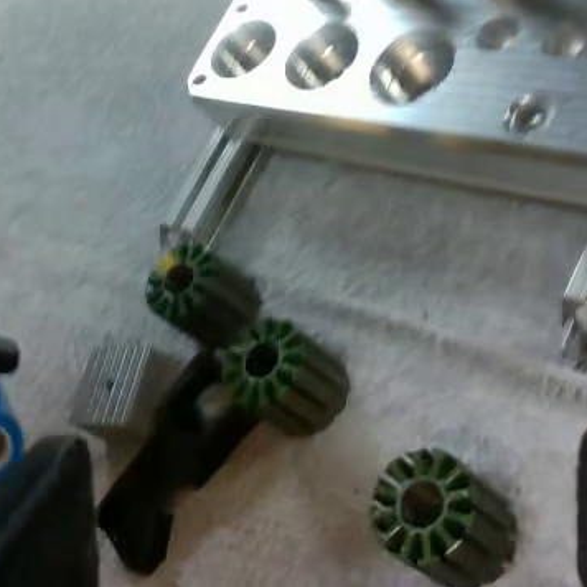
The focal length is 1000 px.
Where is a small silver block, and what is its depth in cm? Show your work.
Pixel: (116, 383)
Edges: (102, 437), (144, 344)
Apparent size = sqrt((144 - 102)^2 + (437 - 344)^2) = 102 px
Physical size: about 4.7 cm
Distance from the camera = focal length * physical size / apparent size = 1000 * 4.7 / 102 = 46.1 cm
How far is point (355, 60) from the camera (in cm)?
44.9
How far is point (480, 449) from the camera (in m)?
0.382
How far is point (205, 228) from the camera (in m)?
0.504
